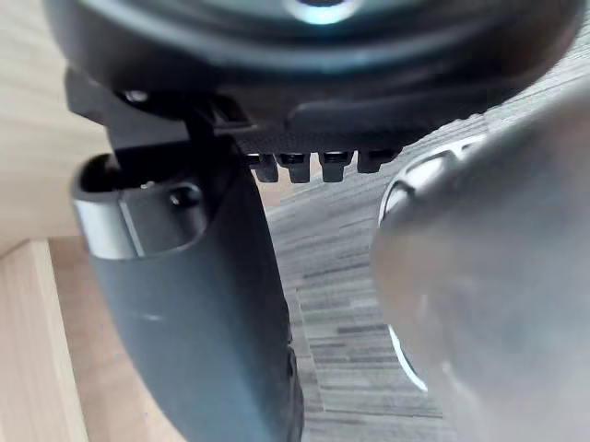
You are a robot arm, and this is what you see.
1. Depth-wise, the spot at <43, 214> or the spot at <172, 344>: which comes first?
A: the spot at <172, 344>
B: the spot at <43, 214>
A: the spot at <172, 344>
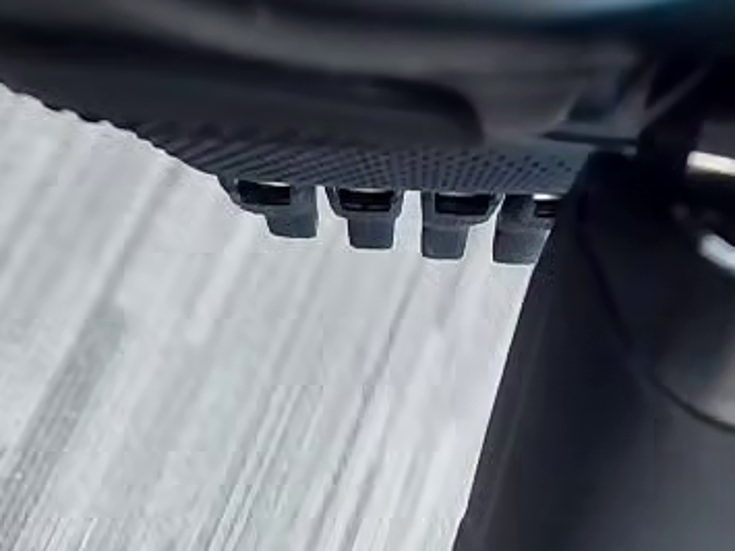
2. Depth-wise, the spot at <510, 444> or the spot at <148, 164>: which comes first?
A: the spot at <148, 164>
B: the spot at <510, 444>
B: the spot at <510, 444>
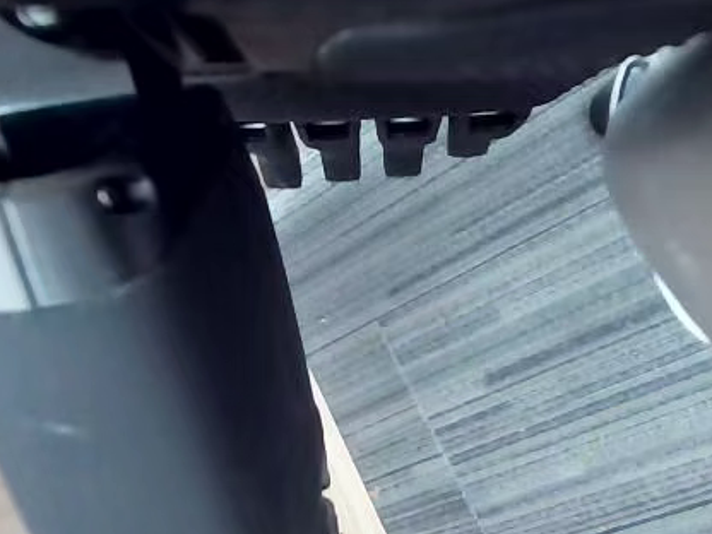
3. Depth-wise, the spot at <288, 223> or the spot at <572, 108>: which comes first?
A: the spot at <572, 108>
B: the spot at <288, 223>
A: the spot at <572, 108>
